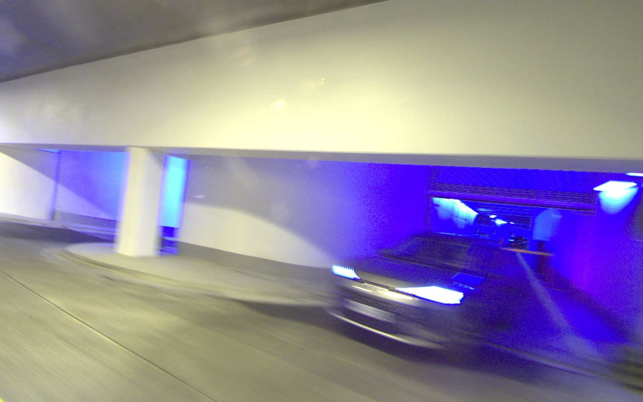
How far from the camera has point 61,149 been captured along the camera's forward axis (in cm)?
1075

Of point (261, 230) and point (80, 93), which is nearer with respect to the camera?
point (261, 230)

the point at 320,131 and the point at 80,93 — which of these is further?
the point at 80,93

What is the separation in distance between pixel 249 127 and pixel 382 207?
155 inches

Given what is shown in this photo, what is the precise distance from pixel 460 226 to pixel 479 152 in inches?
742

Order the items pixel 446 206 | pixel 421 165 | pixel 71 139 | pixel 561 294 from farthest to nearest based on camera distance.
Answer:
pixel 446 206
pixel 561 294
pixel 71 139
pixel 421 165

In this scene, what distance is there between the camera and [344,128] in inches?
203

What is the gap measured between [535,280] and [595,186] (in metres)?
5.03

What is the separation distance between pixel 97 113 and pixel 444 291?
8706 millimetres

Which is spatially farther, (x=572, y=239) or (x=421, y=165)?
(x=572, y=239)

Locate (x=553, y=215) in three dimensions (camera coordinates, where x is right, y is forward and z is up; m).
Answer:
(10.99, 16.87, -0.66)

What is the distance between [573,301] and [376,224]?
19.6 ft

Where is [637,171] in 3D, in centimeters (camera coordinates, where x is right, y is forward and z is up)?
(339, 384, 30)

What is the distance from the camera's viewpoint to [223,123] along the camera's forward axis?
641 centimetres

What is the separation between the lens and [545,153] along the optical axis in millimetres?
3862

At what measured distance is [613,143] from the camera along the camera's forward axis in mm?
3591

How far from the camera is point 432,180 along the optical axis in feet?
38.1

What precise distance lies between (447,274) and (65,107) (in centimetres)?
1033

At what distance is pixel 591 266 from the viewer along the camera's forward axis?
8.79 meters

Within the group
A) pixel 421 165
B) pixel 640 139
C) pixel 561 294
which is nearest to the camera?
pixel 640 139

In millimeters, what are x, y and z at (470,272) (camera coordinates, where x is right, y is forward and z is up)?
(2112, 5008, -968)

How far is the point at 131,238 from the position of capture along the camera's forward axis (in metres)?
7.66

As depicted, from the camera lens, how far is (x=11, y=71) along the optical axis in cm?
1068
